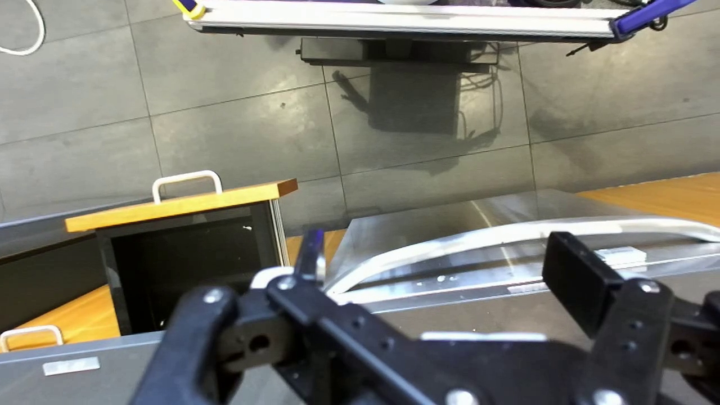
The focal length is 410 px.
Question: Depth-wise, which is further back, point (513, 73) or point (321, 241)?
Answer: Point (513, 73)

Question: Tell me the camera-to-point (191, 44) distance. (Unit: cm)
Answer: 138 centimetres

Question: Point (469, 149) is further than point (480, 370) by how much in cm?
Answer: 126 centimetres

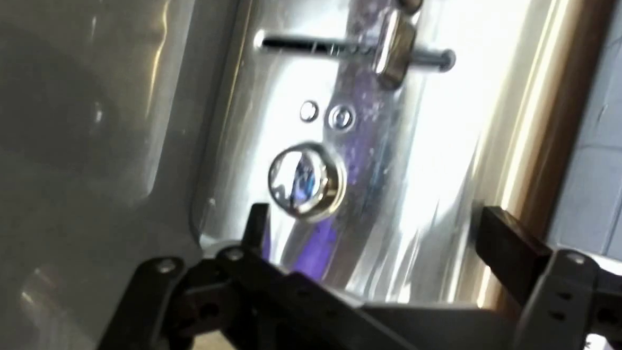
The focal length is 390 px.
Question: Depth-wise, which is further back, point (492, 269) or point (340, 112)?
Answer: Point (340, 112)

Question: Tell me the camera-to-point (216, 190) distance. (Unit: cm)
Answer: 24 centimetres

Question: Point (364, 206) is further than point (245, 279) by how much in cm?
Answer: 9 centimetres

